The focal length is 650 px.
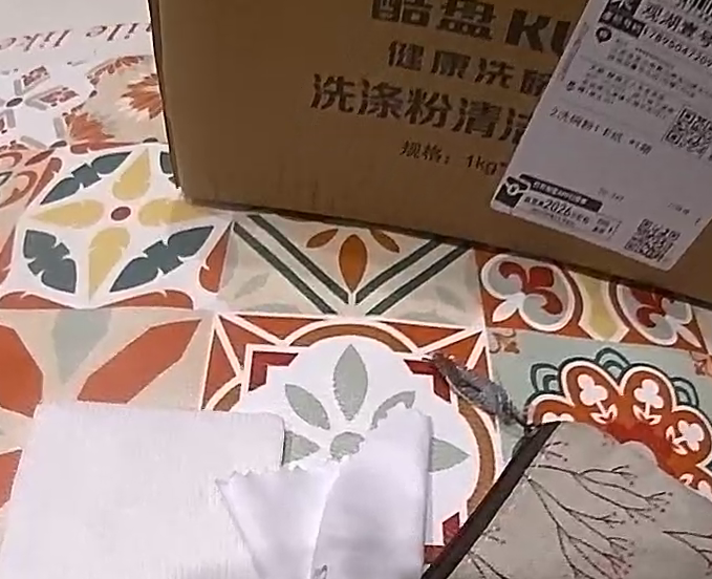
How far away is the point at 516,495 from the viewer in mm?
162

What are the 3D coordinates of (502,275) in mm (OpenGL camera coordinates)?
(53, 6, -232)

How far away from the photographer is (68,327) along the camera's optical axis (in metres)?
0.202

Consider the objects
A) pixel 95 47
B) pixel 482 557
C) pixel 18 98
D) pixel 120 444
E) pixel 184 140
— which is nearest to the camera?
pixel 482 557

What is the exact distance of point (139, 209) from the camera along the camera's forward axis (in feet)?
0.799

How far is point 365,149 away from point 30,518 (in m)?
0.153

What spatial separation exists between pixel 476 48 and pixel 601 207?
72 mm

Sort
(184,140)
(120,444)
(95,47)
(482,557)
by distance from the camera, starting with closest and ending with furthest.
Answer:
(482,557)
(120,444)
(184,140)
(95,47)

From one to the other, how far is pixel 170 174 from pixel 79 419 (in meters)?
0.119

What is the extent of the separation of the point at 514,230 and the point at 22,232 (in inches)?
7.35

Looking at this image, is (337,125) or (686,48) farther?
(337,125)

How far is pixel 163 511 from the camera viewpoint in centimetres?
15.8

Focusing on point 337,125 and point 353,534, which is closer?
point 353,534

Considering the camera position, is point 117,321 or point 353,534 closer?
point 353,534

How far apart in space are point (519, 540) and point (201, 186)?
164 mm

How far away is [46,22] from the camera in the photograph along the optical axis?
0.379m

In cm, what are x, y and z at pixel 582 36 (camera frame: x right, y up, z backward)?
(6.2, 7.6, -16.8)

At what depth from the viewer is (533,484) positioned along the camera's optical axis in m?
0.165

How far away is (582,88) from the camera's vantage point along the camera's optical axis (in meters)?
0.180

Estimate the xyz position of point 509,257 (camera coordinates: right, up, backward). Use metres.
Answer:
(0.057, 0.013, -0.238)

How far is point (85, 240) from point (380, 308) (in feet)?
0.374

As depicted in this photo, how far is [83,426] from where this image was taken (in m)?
0.175

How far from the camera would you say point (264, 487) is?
6.50 inches
